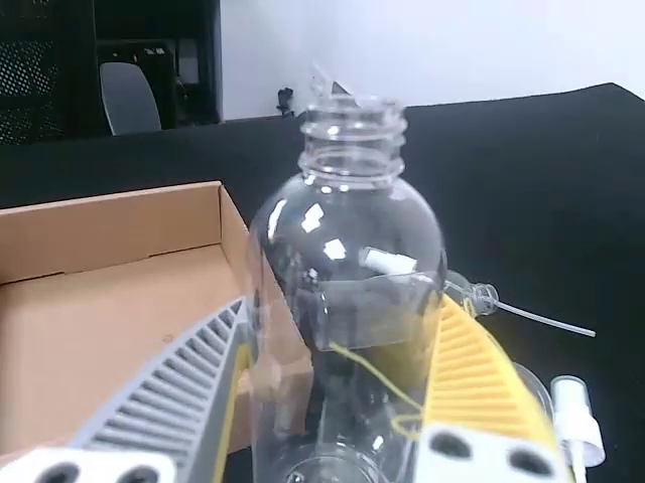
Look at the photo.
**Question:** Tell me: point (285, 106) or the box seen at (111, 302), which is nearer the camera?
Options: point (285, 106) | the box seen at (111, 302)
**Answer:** the box seen at (111, 302)

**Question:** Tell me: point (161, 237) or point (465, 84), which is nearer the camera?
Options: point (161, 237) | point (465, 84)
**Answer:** point (161, 237)

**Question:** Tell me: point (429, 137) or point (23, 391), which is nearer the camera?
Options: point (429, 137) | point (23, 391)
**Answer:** point (23, 391)

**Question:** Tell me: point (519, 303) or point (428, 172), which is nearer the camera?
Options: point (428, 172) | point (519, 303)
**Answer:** point (519, 303)

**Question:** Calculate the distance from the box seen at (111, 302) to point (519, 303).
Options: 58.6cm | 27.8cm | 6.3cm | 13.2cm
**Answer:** 27.8cm

